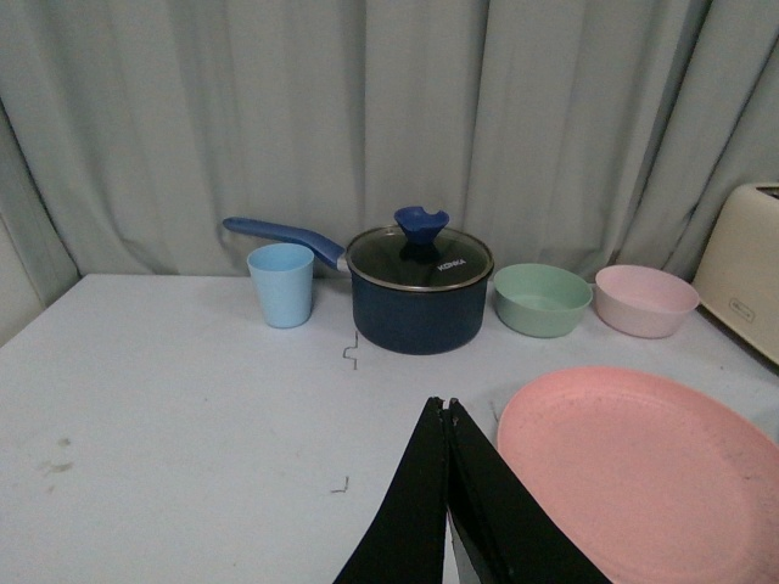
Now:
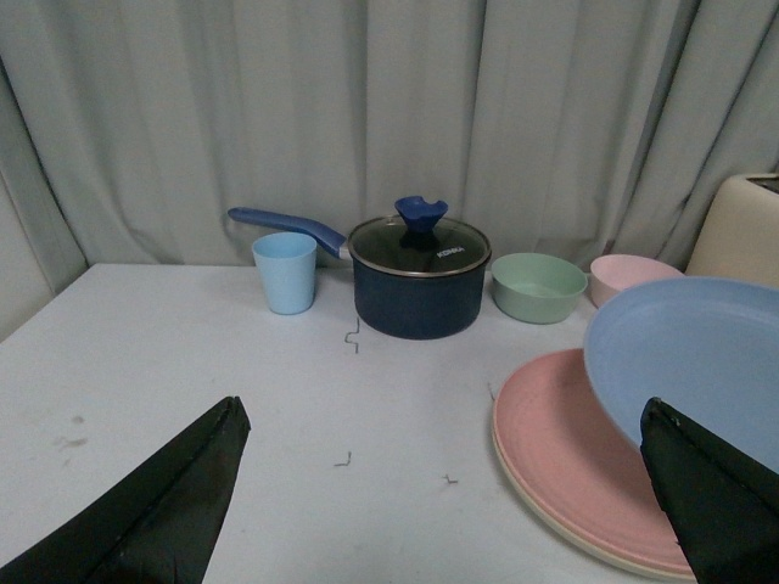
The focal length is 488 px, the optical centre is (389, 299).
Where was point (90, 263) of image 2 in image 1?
[82, 273]
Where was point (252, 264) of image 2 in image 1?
[248, 275]
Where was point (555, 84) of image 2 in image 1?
[560, 92]
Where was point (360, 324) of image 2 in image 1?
[359, 338]
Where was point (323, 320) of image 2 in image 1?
[320, 334]
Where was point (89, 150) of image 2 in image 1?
[79, 159]
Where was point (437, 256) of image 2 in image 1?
[438, 269]
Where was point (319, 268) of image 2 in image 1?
[317, 279]
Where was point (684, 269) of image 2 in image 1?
[691, 279]
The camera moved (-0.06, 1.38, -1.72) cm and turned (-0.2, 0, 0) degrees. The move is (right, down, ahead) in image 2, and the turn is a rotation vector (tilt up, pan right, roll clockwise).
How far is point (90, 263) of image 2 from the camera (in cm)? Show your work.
Same point in image 1: (82, 273)
Lens distortion: small
Without the rotation = (82, 273) rotated by (0.2, 0, 0) degrees = (82, 271)
Parallax in x = 82 - 90 = -8 px, too small to triangulate
Estimated depth ~ 70.3 cm
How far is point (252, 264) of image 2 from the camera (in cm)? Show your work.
Same point in image 1: (248, 275)
Lens distortion: small
Without the rotation = (248, 275) rotated by (0.2, 0, 0) degrees = (248, 273)
Parallax in y = 273 - 264 = 9 px, too small to triangulate
Estimated depth ~ 70.2 cm
